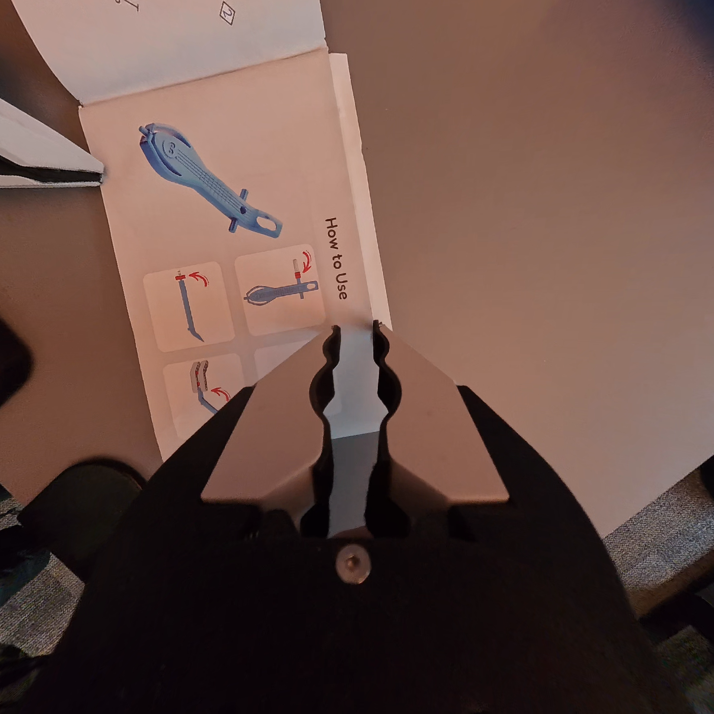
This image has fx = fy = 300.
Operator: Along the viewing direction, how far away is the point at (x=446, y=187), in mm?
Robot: 152 mm
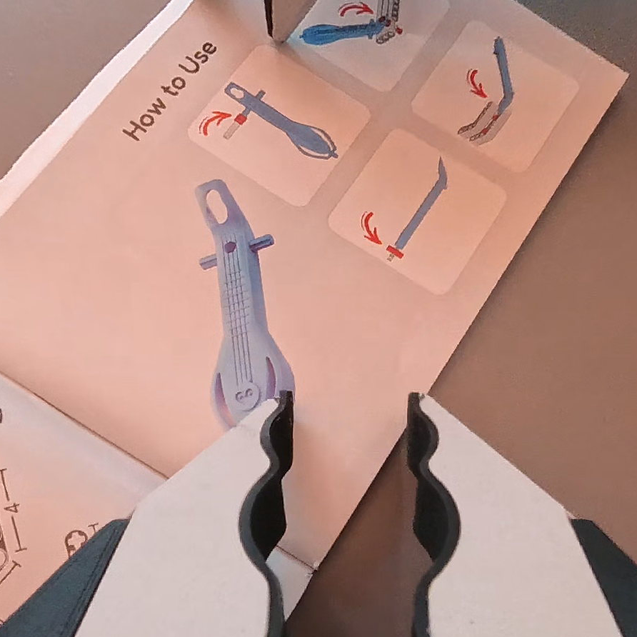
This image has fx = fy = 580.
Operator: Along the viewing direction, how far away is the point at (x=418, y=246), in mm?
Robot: 182 mm
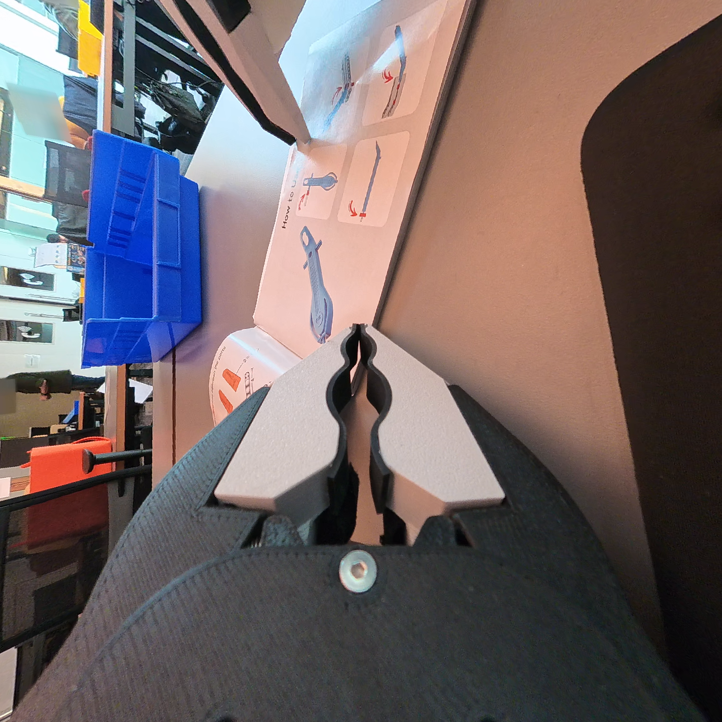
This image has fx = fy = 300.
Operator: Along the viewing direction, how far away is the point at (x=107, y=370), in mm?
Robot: 1752 mm
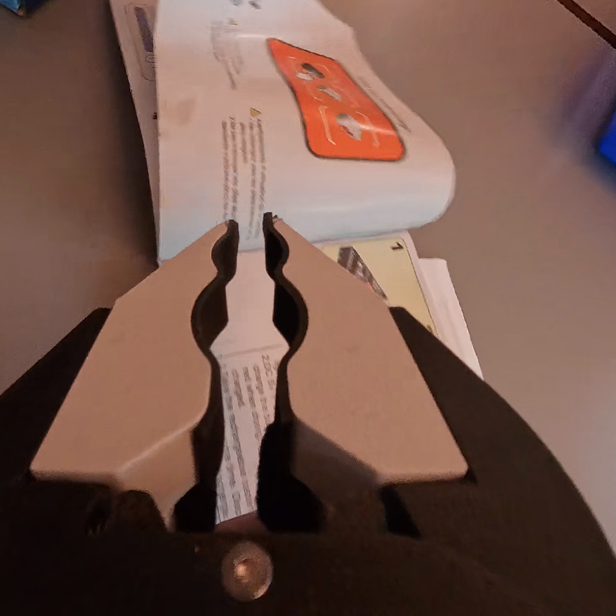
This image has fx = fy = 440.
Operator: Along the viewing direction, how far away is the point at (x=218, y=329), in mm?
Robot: 108 mm
